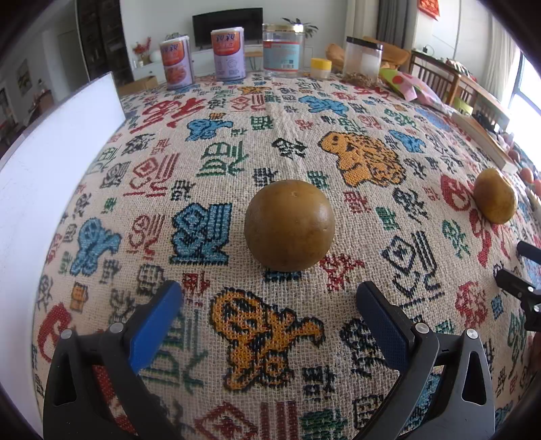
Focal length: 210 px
Prompt: open gripper how much for the round olive-brown fruit near (290,217)?
Response: around 1.8 inches

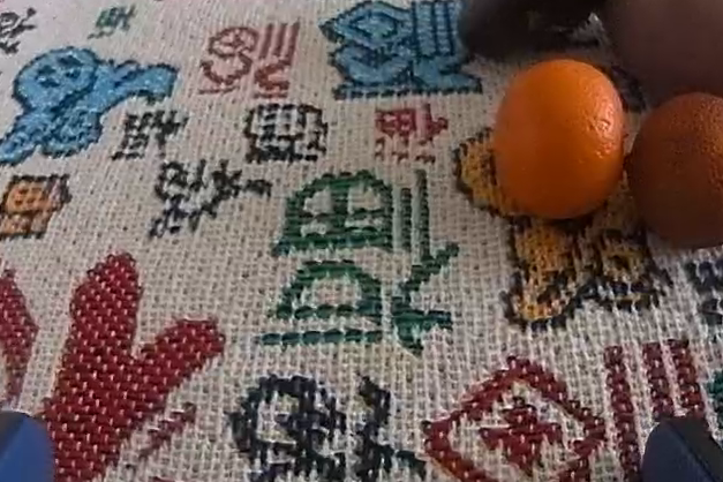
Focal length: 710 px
Prompt: open gripper how much for the bright orange mandarin near (560,112)?
Response: around 1.1 inches

